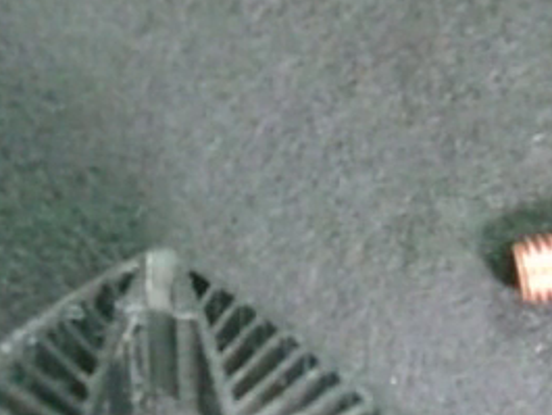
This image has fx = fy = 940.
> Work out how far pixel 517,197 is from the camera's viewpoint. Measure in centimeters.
About 14.1cm
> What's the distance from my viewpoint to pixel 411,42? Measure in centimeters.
About 13.9cm
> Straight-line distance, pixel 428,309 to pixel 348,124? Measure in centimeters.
About 3.0cm
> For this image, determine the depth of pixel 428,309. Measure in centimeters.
About 14.2cm
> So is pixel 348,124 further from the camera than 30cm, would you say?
No
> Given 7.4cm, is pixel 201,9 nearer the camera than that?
No
